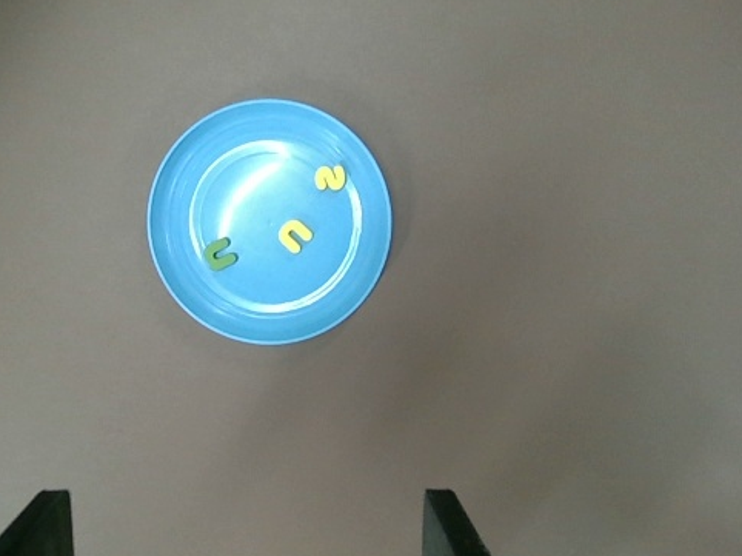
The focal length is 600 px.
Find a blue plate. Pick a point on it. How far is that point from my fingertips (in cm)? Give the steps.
Where the fingertips would meet: pixel (249, 503), depth ~ 16.4 cm
Blue plate: pixel (270, 202), depth ~ 49.9 cm
Ahead = object depth - fingertip depth = 49.9 - 16.4 = 33.5 cm
Right of the fingertips ~ -0.3 cm
Down from the fingertips ~ -12.5 cm
Straight-line distance = sqrt(ahead**2 + right**2 + down**2) = sqrt(33.5**2 + (-0.3)**2 + (-12.5)**2) = 35.8 cm
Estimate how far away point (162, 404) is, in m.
0.530
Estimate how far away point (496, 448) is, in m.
0.523
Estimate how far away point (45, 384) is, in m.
0.532
